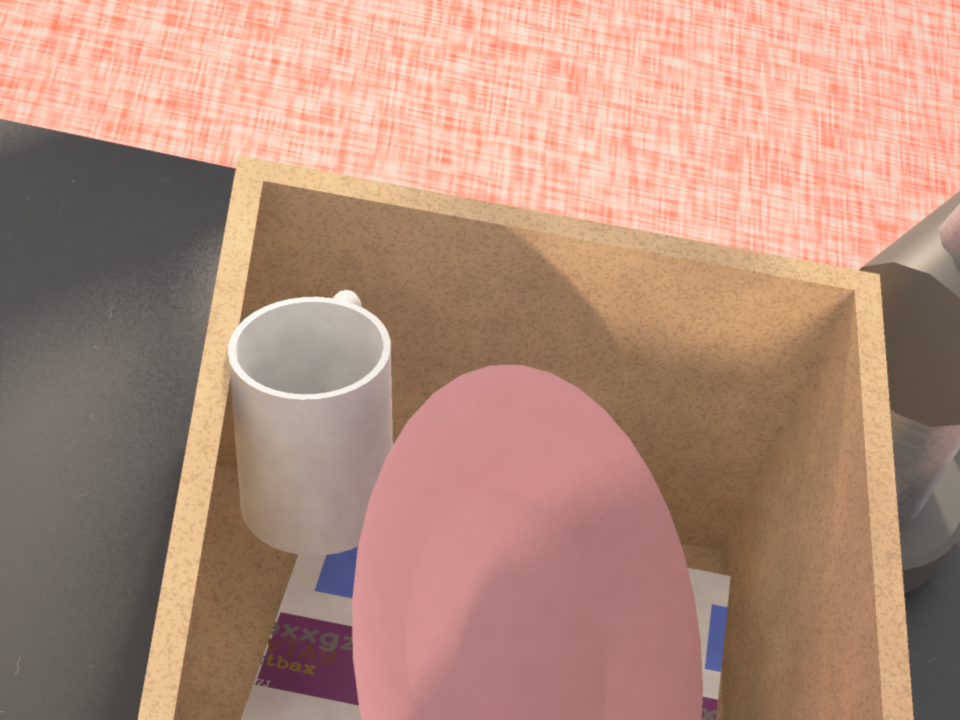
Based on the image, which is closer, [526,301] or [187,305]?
[526,301]

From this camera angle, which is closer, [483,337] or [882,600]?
[882,600]

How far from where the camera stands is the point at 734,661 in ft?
3.680

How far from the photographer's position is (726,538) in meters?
1.182

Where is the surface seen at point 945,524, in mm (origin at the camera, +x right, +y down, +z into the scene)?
(248, 88, 1192)

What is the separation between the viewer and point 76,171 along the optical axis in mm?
1269

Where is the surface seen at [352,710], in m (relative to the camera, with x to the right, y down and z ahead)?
(-0.057, 0.158, 1.007)

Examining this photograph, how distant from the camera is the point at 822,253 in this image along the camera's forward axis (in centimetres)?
222.9

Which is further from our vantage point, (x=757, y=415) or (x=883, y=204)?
(x=883, y=204)

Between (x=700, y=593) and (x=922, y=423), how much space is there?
13.6 cm

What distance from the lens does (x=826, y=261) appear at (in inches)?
87.54

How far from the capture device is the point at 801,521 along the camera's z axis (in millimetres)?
1046

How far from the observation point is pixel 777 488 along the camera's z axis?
3.604 feet

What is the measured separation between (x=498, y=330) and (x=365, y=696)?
0.280m

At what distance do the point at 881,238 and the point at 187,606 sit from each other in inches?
59.79

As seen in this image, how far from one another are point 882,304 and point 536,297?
16.6 cm

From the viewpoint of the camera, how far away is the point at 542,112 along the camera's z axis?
2273 millimetres
